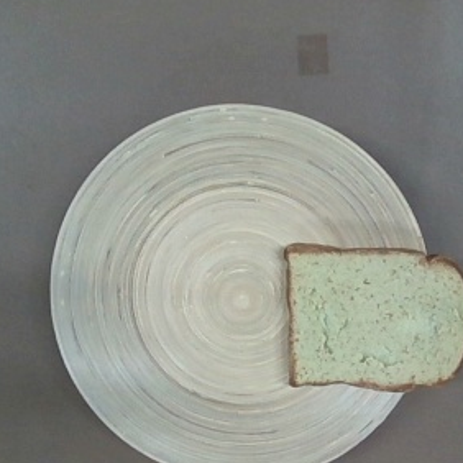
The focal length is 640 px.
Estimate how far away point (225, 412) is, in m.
0.54
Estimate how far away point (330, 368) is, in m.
0.51
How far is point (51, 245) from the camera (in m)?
0.53
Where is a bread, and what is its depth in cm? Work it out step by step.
Position in the image: (378, 317)
Endpoints: (374, 387), (380, 248)
Span in the image = sqrt((380 - 374)^2 + (387 - 248)^2) = 139 px
Real span ≈ 10.9 cm
Depth = focal length * real span / span in the image = 640 * 10.9 / 139 = 50.2 cm
